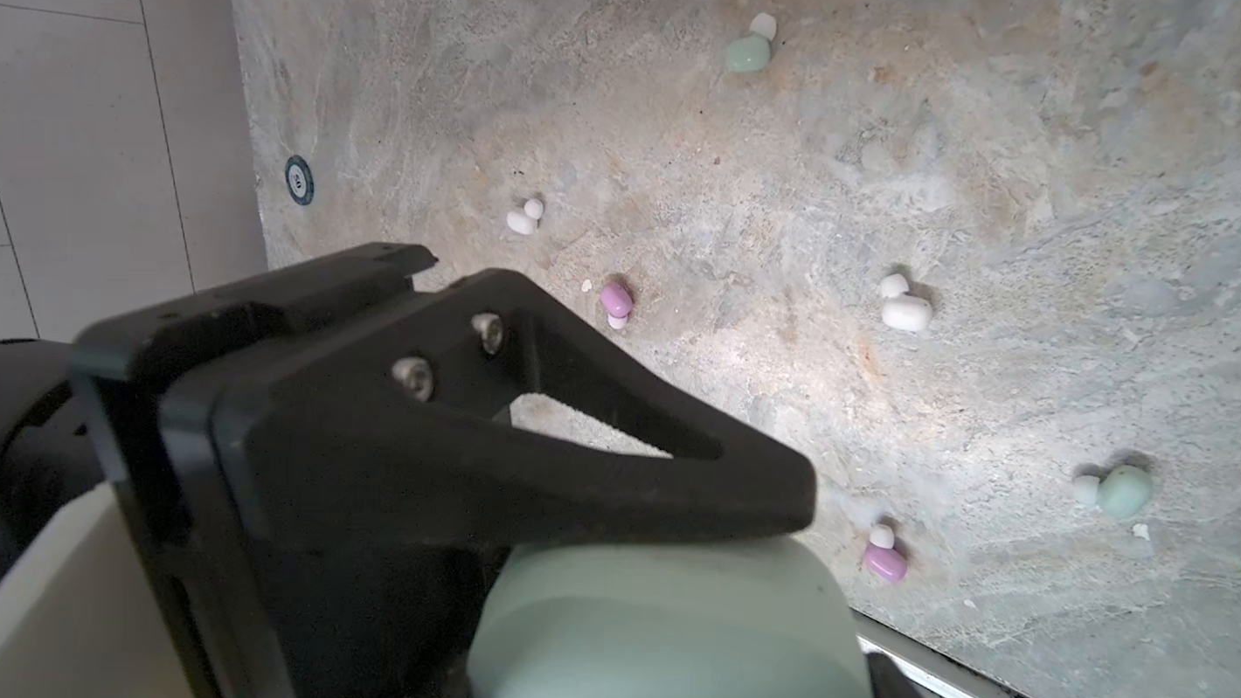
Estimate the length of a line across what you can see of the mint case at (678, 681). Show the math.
Physical size ≈ 5.5 cm
Opposite edges: (474, 690), (868, 674)
Apparent size = √((868 - 474)² + (690 - 674)²) = 394 px
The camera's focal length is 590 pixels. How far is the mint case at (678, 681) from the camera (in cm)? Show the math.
Distance = focal length · physical size / apparent size = 590 · 5.5 / 394 = 8.2 cm
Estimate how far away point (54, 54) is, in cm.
49.5
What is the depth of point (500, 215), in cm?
41.1
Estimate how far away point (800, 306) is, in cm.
30.8
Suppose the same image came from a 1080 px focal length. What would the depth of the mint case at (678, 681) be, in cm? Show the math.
Distance = focal length · physical size / apparent size = 1080 · 5.5 / 394 = 15.1 cm
